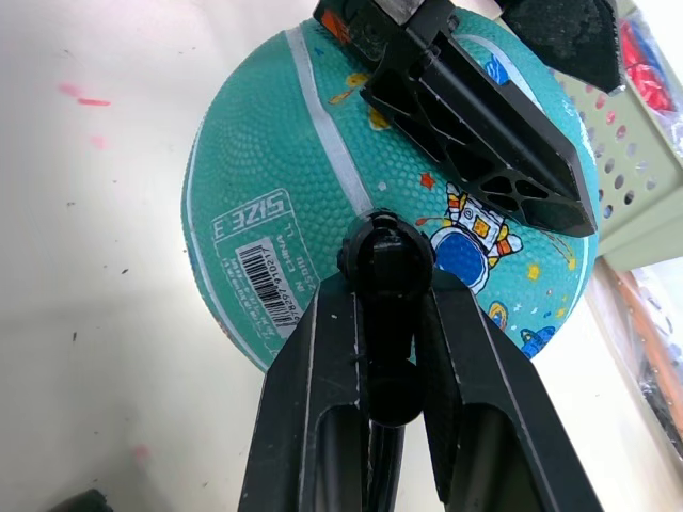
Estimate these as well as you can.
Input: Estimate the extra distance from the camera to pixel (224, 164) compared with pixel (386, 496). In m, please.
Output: 0.029 metres
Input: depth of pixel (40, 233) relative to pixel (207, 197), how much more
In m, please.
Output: 0.059 metres
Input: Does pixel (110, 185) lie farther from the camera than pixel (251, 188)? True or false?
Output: true
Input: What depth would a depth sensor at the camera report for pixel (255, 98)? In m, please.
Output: 0.123 metres
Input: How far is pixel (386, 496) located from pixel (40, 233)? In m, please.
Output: 0.178 metres
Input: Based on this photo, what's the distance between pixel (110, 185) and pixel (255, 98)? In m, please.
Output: 0.119 metres
